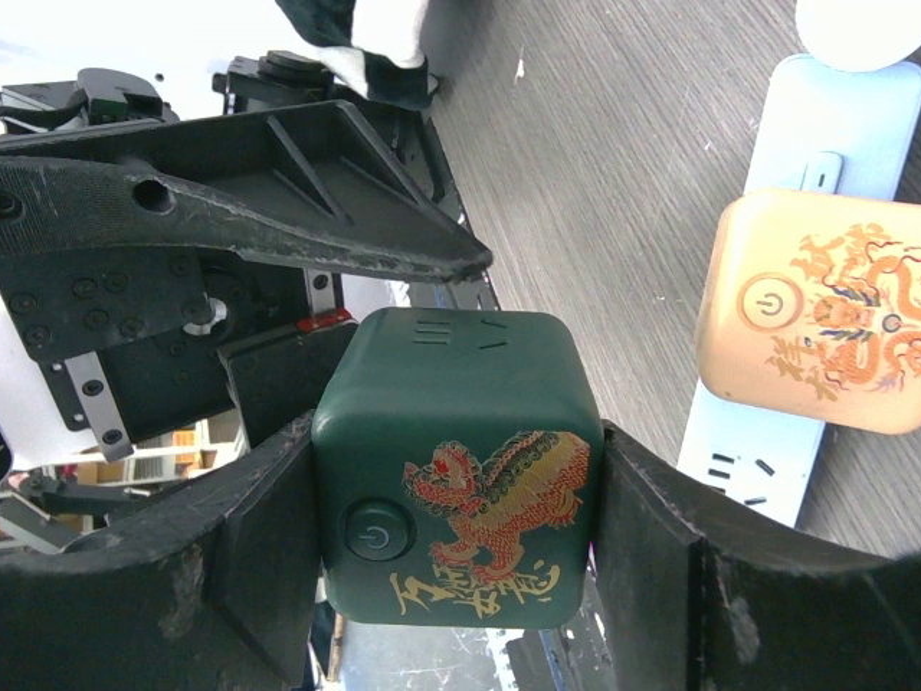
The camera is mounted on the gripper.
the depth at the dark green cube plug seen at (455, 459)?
About 0.114 m.

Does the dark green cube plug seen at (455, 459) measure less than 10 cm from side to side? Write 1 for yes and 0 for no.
1

